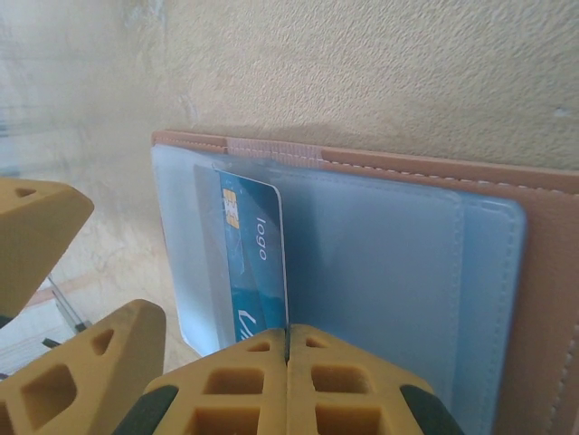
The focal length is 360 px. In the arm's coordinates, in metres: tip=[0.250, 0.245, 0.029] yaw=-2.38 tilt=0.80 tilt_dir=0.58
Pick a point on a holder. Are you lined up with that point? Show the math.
Holder: at (552, 317)
Where the gripper would land, going straight down: (314, 328)
Gap right in the picture: about 0.049 m
Gap up in the picture: about 0.024 m
Picture right, in the arm's axes = (cos(yaw), sin(yaw)) = (cos(-2.38), sin(-2.38)) = (-0.724, -0.690)
Picture up, in the arm's axes = (-sin(yaw), cos(yaw)) = (0.690, -0.724)
Move = gap right * picture right + gap up * picture up = 0.049 * (-0.724, -0.690) + 0.024 * (0.690, -0.724) = (-0.019, -0.051) m
New position = tip + move = (0.250, 0.245) + (-0.019, -0.051) = (0.231, 0.194) m
Length of the move = sqrt((-0.019)^2 + (-0.051)^2) = 0.054 m
Lined up (within 0.02 m)? 0.054 >= 0.02, so no
